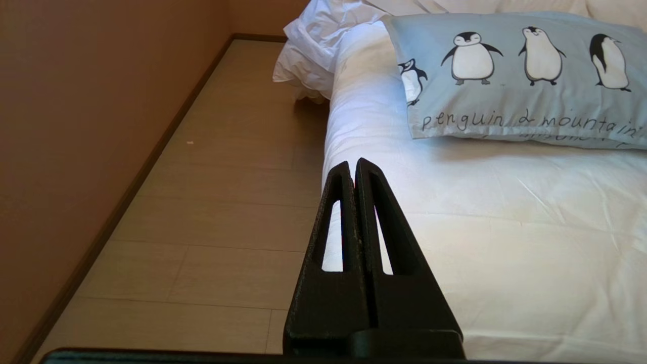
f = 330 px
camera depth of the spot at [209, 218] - 46 inches.
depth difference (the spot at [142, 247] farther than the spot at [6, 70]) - 13 inches.
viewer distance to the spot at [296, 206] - 48 inches.
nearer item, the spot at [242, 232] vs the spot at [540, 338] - The spot at [540, 338].
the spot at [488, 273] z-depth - 15 inches.
